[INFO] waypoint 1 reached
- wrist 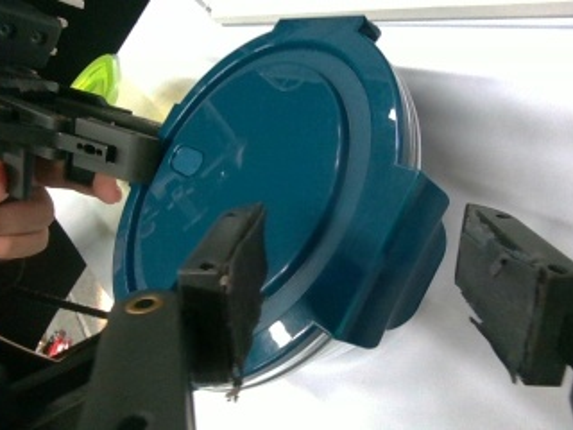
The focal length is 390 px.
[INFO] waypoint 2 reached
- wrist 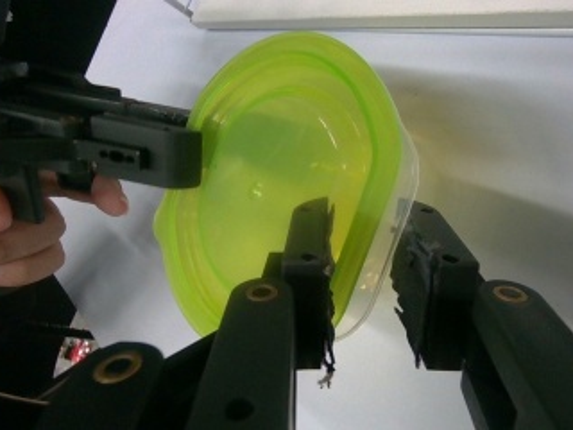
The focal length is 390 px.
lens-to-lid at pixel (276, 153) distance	13.8 centimetres
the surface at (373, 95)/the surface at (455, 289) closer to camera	the surface at (455, 289)
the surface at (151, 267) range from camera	27.8 centimetres
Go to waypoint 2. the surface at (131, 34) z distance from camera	40.6 centimetres
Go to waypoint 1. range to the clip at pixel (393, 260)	10.2 centimetres
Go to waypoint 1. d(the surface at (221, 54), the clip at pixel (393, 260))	30.1 centimetres
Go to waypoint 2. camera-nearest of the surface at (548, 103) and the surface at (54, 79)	the surface at (548, 103)
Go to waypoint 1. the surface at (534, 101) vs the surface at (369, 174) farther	the surface at (534, 101)
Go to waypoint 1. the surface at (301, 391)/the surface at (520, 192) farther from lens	the surface at (301, 391)
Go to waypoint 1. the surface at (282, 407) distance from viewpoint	18.1 centimetres
